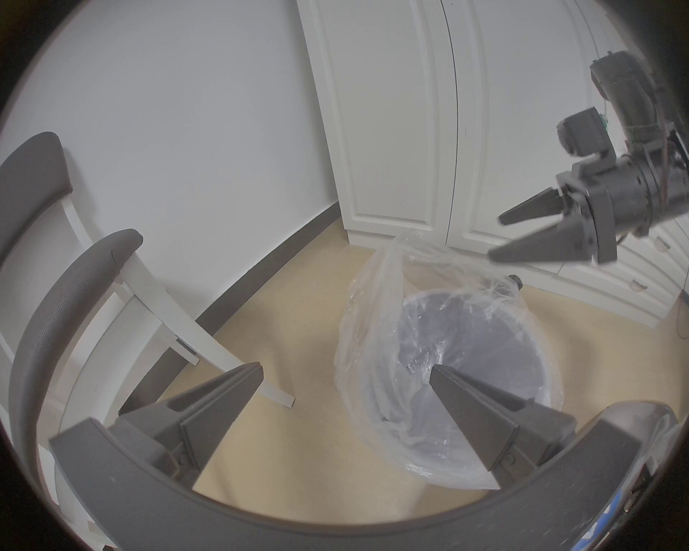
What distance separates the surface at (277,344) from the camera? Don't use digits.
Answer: fifty centimetres
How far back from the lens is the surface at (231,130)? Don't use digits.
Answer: forty-three centimetres
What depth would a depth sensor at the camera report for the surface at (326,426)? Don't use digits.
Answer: thirty-three centimetres
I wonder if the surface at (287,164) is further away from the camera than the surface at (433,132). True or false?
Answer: true
